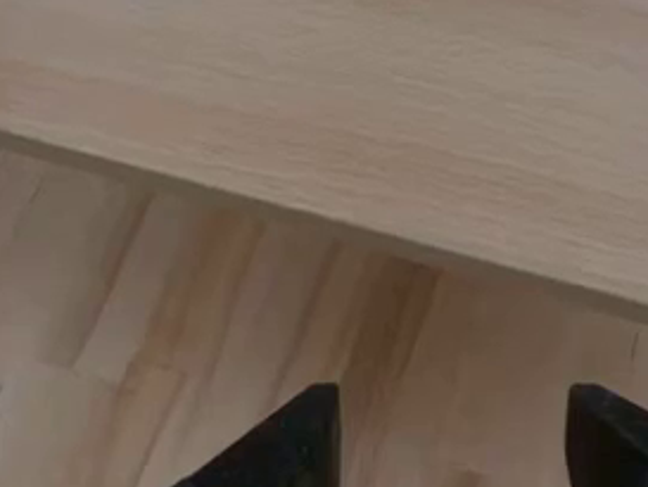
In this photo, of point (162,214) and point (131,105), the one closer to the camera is point (131,105).
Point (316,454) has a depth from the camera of 8 cm.
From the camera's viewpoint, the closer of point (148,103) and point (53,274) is point (148,103).
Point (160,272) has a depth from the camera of 36 cm.
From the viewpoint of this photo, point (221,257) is 36 cm away.
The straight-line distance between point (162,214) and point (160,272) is 3 cm.
